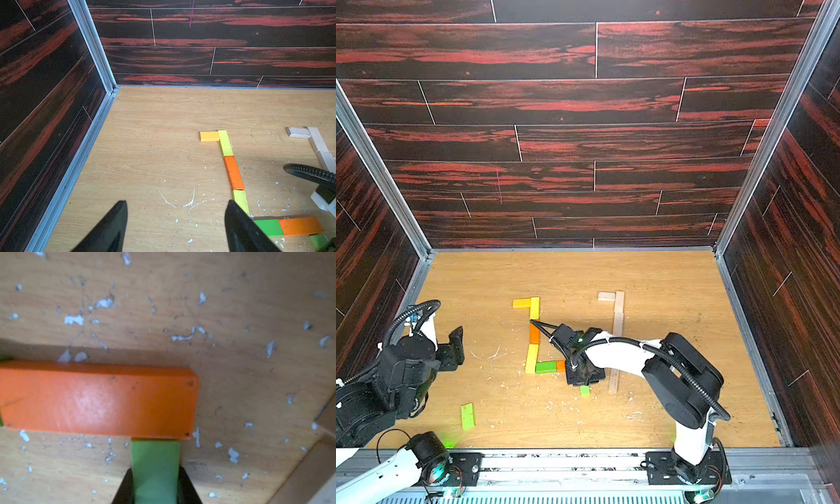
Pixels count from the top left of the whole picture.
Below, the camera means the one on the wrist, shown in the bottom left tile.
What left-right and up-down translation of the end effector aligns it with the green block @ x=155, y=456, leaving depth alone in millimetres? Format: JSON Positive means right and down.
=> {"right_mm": 1, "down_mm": -23}
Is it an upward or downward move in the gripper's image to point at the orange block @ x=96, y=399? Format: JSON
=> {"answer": "up"}
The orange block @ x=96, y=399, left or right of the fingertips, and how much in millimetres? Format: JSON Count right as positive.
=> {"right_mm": -25}
